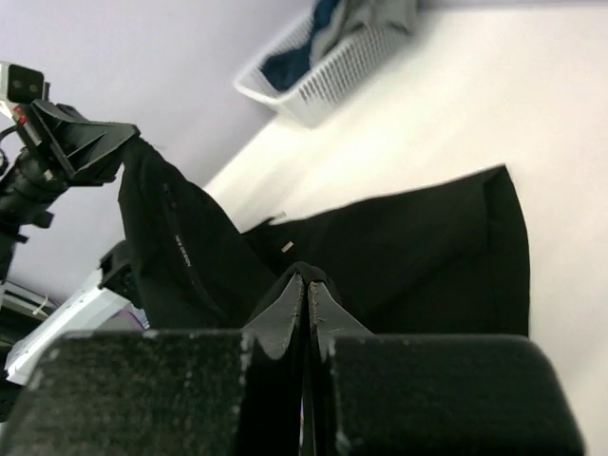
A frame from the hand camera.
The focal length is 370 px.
> How far is the small white tag located at (288, 247) from the black shorts located at (408, 247)?
Measured in 3D, the distance from the small white tag located at (288, 247) to the black shorts located at (408, 247) is 193 millimetres.
> whether the black shorts located at (408, 247) is farther from the viewer than the small white tag located at (288, 247)
True or false?
false
> Compare pixel (300, 179) with pixel (154, 160): which one is closer to the camera?
Measured from the camera, the closer of pixel (300, 179) and pixel (154, 160) is pixel (154, 160).
> At what distance from the camera does pixel (174, 206) appear?
The camera depth at pixel (174, 206) is 410 millimetres.
> Pixel (169, 190) vs pixel (74, 238): is the first one nearer the camera? True or false?
true
> From where the camera sits, does pixel (475, 274) lie nearer than pixel (76, 308)? True or false?
true
> Pixel (169, 190) from pixel (76, 308), distance?
From pixel (169, 190) to pixel (76, 308) it is 277 millimetres.
